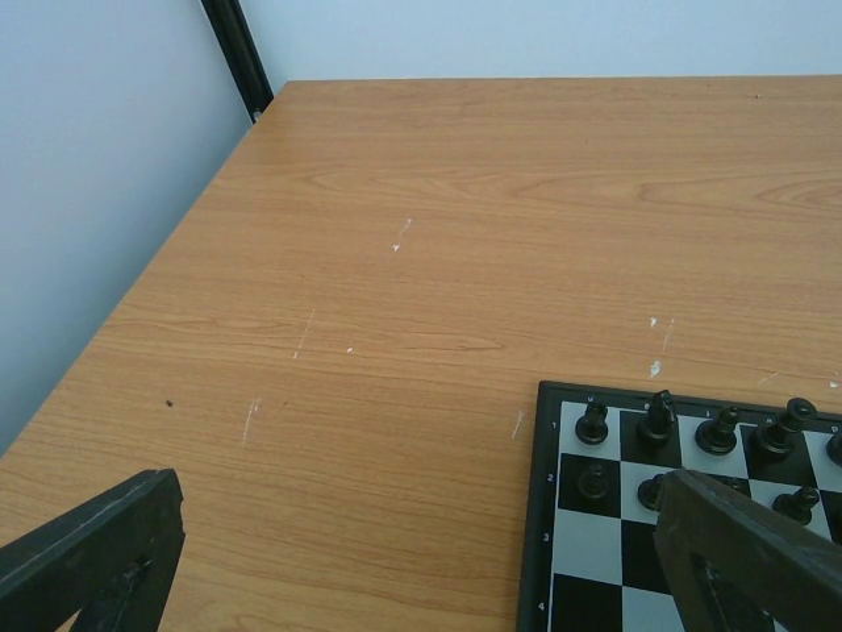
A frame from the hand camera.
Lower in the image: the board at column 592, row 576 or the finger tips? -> the board at column 592, row 576
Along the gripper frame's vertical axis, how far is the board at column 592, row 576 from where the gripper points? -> down 14.3 centimeters
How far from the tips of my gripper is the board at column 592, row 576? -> approx 19.3 centimeters
